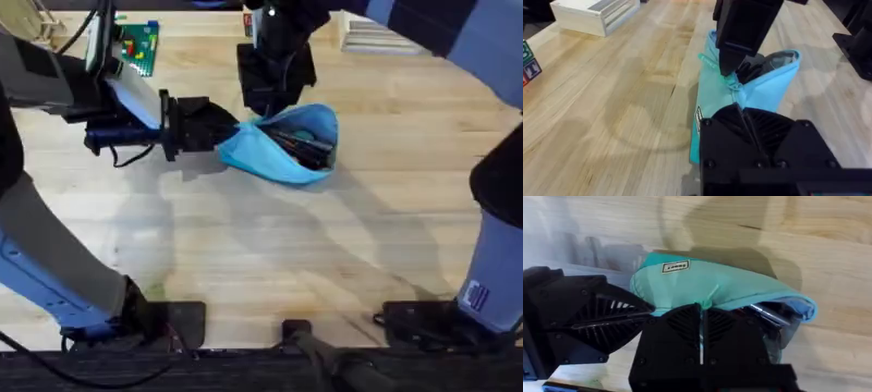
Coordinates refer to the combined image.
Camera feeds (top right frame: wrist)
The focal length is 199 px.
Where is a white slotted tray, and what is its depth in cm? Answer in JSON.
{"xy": [594, 13], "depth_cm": 40.9}
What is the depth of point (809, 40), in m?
0.591
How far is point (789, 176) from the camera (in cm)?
9.5
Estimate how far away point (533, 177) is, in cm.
21.6
